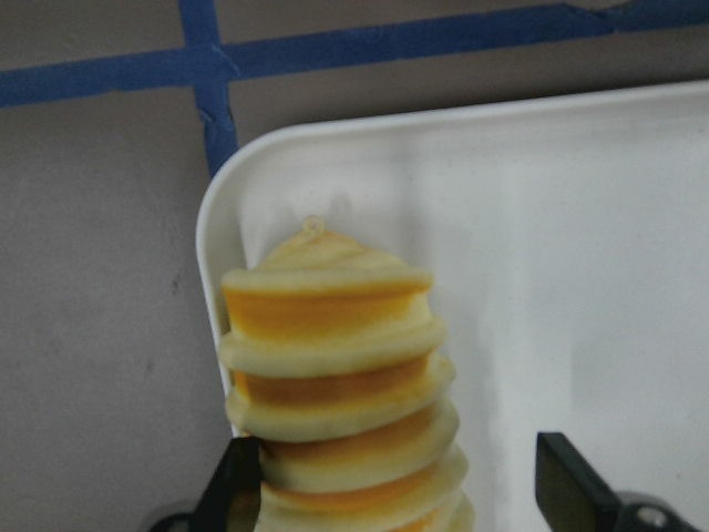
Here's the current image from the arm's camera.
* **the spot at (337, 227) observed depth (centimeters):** 16.0
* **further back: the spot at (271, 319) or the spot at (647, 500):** spot at (647, 500)
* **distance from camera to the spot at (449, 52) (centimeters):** 14.7
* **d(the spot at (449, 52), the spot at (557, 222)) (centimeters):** 6.0
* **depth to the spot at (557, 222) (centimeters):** 15.9
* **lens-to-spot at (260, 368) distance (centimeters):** 13.0
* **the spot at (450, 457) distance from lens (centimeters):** 15.0
